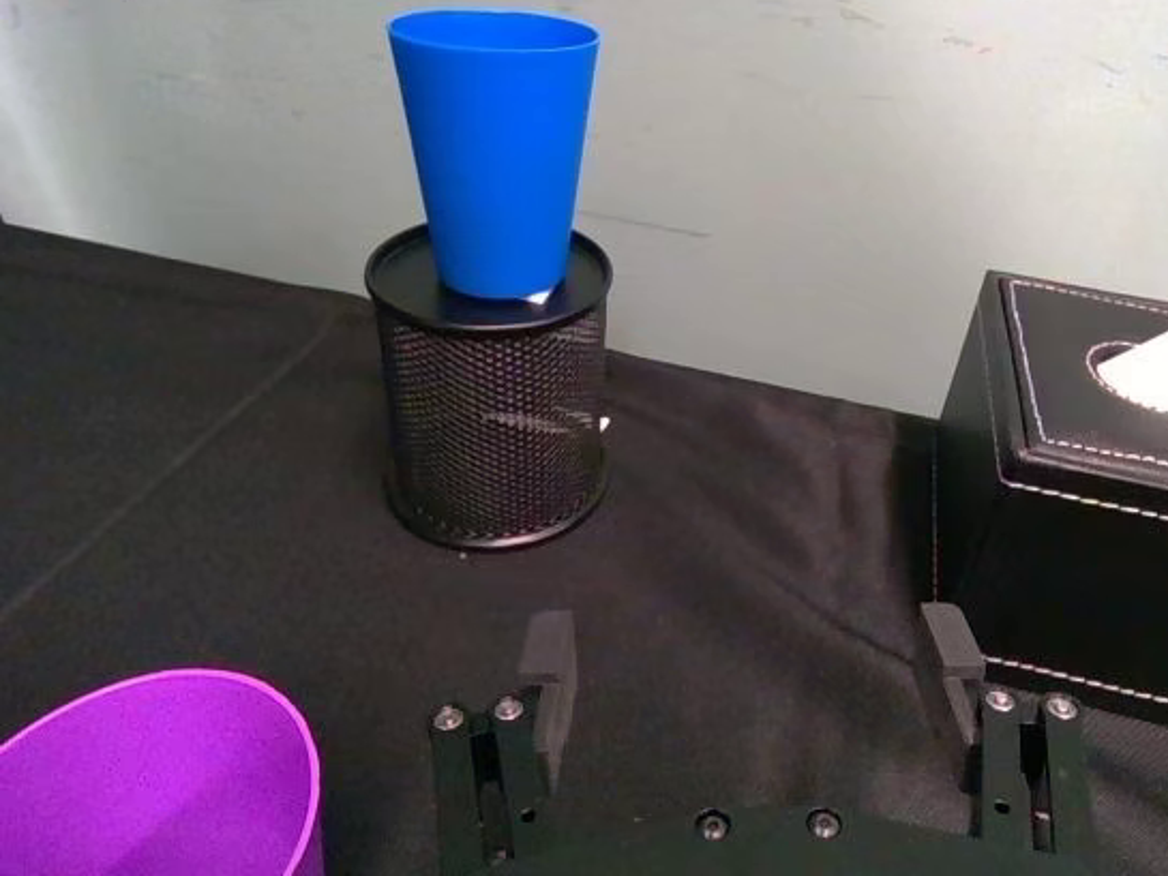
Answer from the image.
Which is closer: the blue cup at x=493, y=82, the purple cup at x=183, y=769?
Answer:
the purple cup
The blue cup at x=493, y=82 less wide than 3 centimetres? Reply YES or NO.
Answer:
NO
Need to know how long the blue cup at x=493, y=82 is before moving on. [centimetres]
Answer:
about 9.5 centimetres
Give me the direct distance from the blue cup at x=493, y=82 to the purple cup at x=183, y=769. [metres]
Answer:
about 0.179 metres
